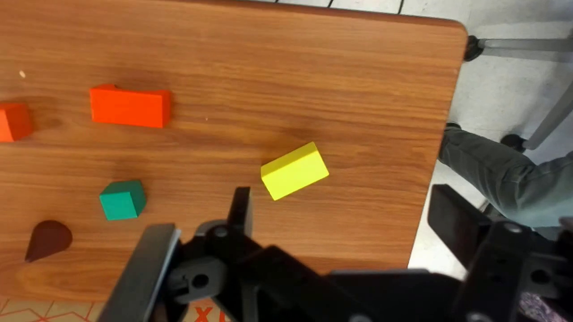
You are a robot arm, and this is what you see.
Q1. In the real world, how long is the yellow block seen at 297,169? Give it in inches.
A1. About 2.3in, I think.

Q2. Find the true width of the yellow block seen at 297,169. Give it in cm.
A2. I'd say 3.6cm.

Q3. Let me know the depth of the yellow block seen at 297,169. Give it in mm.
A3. 309mm.

